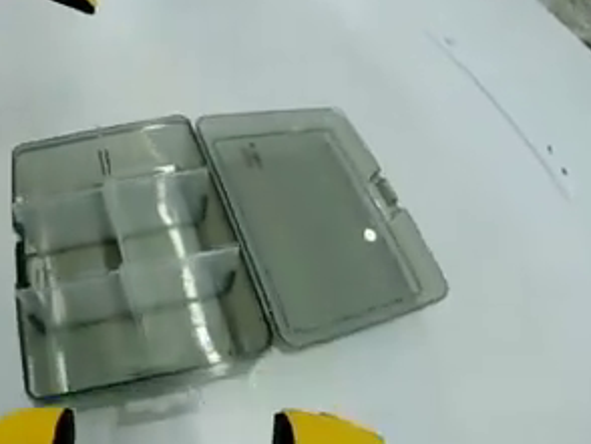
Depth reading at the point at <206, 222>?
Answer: 0.258 m
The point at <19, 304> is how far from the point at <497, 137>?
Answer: 0.446 m
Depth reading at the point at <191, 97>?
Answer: 0.340 m
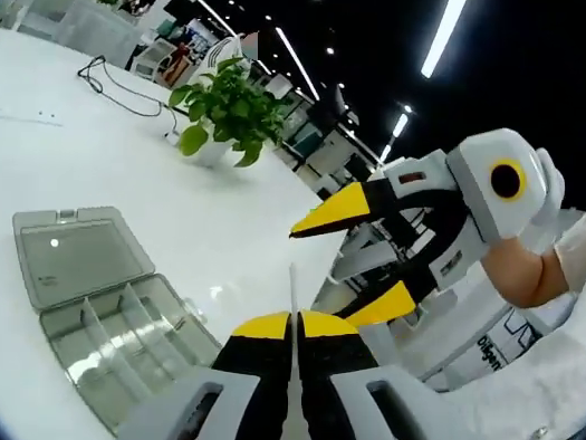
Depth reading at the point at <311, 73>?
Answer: 4.808 m
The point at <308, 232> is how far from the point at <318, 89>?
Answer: 6.015 m
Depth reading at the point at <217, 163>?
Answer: 0.758 m
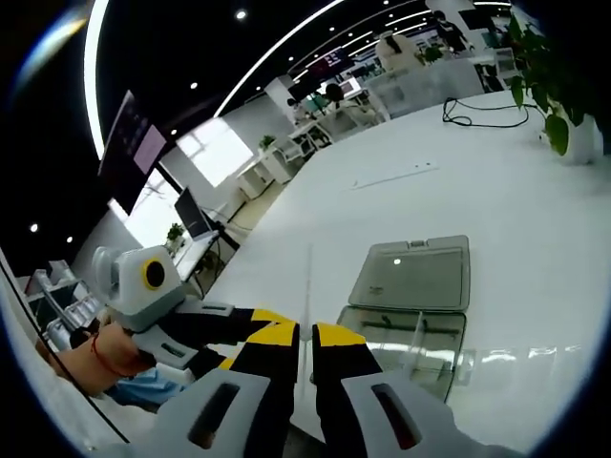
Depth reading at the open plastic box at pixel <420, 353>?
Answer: 0.181 m
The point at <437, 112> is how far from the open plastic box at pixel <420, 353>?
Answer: 0.909 m
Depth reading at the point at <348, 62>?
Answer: 1.860 m
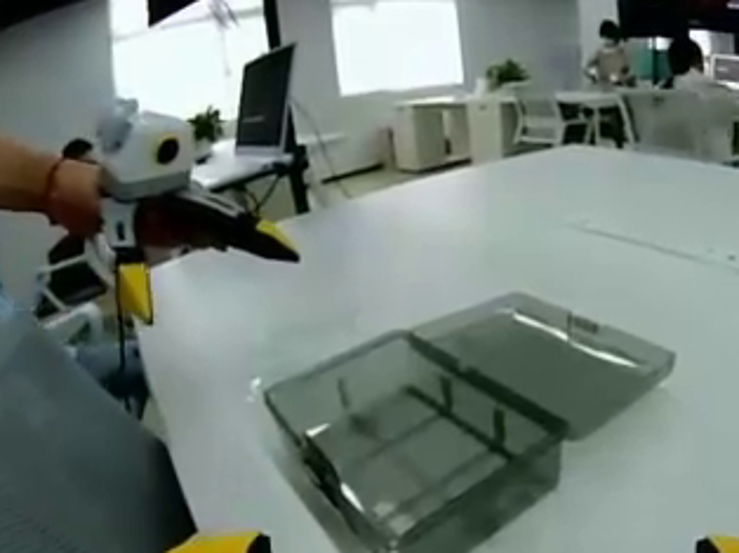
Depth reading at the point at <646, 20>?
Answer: 3.059 m
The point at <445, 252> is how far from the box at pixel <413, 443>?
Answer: 0.361 m
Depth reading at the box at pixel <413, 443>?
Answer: 0.314 m
